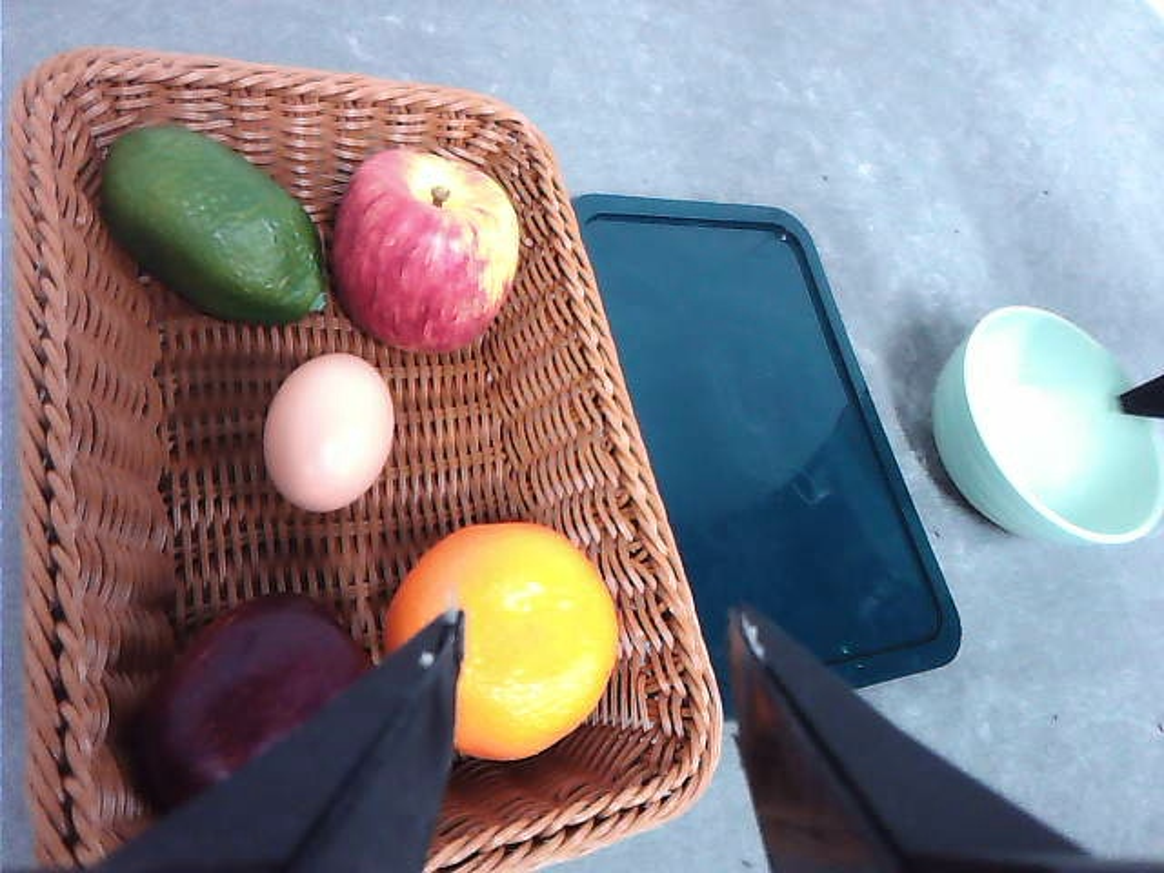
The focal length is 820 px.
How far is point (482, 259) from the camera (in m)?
0.312
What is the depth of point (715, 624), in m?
0.371
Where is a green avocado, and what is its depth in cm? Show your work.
Pixel: (204, 219)
Opposite edges: (172, 288), (258, 170)
Size in pixels = √((258 - 172)² + (288 - 170)²) = 146 px
Physical size ≈ 5.3 cm
Depth = focal length × physical size / size in pixels = 820 × 5.3 / 146 = 29.8 cm
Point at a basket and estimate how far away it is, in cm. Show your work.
Pixel: (155, 522)
Opposite edges: (20, 467), (642, 449)
Size in pixels = √((642 - 20)² + (467 - 449)²) = 622 px
Physical size ≈ 19.7 cm
Depth = focal length × physical size / size in pixels = 820 × 19.7 / 622 = 26.0 cm
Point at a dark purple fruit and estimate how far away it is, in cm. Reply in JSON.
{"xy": [273, 659], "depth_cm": 23.1}
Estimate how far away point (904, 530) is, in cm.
44.0
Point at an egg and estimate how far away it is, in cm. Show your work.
Pixel: (330, 413)
Opposite edges: (329, 355), (329, 510)
Size in pixels = 510 - 355 = 155 px
Physical size ≈ 5.6 cm
Depth = focal length × physical size / size in pixels = 820 × 5.6 / 155 = 29.6 cm
